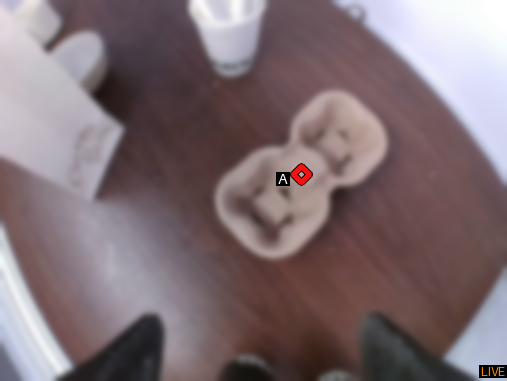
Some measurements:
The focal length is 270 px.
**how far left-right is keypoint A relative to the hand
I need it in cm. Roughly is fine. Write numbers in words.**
four centimetres right

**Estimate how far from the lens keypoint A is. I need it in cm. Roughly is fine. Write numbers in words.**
twenty-eight centimetres

